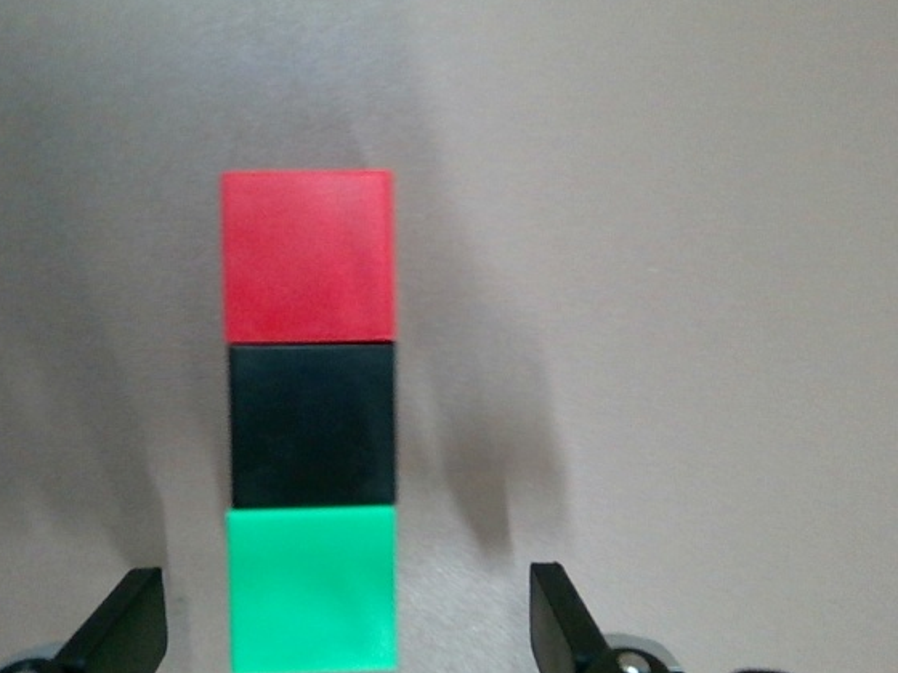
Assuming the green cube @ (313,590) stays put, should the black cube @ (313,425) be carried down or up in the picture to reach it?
down
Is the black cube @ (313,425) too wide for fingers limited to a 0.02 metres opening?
yes
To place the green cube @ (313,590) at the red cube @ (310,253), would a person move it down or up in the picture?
up
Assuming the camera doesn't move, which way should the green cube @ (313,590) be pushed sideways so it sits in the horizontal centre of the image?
right
